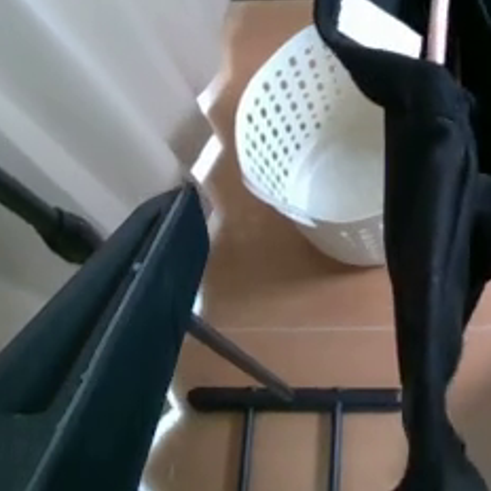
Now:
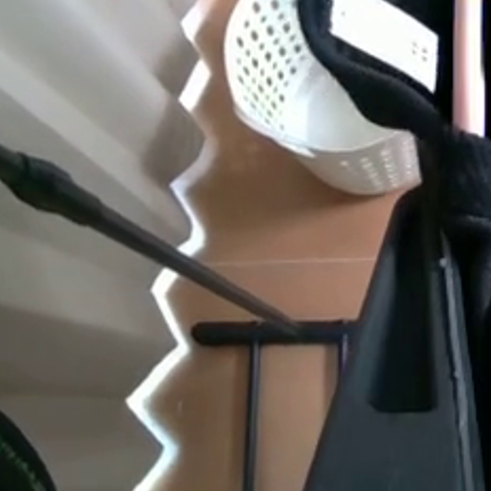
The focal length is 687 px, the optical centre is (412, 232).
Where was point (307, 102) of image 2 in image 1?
[309, 178]
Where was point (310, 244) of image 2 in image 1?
[307, 313]
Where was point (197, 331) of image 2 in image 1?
[194, 396]
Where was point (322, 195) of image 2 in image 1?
[320, 266]
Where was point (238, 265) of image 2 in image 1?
[237, 331]
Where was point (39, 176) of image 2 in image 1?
[71, 230]
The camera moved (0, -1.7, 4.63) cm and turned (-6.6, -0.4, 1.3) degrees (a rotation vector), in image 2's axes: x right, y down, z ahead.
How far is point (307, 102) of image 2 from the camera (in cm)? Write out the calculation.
Same point in image 1: (309, 178)
Lens distortion: small
Without the rotation = (309, 178) rotated by (6.6, 0.4, -1.3) degrees = (310, 100)
Shift in x = 310 - 307 = 3 px, too small to triangulate
Estimated depth ≈ 136.6 cm
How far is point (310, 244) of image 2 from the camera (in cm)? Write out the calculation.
Same point in image 1: (307, 313)
Lens distortion: small
Without the rotation = (307, 313) rotated by (6.6, 0.4, -1.3) degrees = (314, 236)
Shift in y = 236 - 244 = -8 px, too small to triangulate
Estimated depth ≈ 135.0 cm
